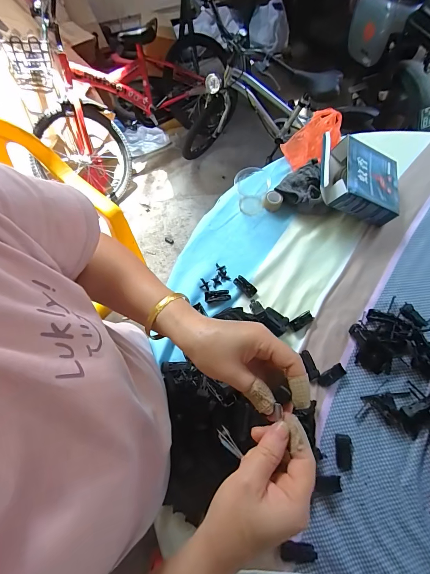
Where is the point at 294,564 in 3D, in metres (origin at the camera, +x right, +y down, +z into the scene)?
(0.110, 0.383, 0.402)

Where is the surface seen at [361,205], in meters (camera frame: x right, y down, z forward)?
(0.284, -0.157, 0.565)

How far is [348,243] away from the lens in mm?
600

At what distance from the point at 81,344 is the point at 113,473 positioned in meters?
0.09

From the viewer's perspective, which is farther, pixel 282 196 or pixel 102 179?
pixel 102 179

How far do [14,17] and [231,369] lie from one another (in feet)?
6.67

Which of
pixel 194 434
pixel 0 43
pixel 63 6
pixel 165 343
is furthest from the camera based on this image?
pixel 63 6

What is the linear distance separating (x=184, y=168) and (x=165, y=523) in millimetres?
1772

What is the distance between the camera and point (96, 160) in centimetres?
161.1

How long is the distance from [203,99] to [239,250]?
1646mm

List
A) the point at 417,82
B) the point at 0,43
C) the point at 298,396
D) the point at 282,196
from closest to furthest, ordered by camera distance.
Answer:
1. the point at 298,396
2. the point at 282,196
3. the point at 0,43
4. the point at 417,82

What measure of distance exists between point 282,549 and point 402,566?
168mm

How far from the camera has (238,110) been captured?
6.227ft

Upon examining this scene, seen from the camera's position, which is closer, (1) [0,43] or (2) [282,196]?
(2) [282,196]

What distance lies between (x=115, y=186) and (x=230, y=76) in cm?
84.8

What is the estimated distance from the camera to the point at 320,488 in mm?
437

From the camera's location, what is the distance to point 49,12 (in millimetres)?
1371

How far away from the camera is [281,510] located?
205 millimetres

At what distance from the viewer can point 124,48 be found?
211.0cm

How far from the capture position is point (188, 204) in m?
1.70

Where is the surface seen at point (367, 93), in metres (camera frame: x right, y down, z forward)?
(0.949, -1.204, 1.812)

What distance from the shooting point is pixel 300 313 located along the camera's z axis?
53.4 cm
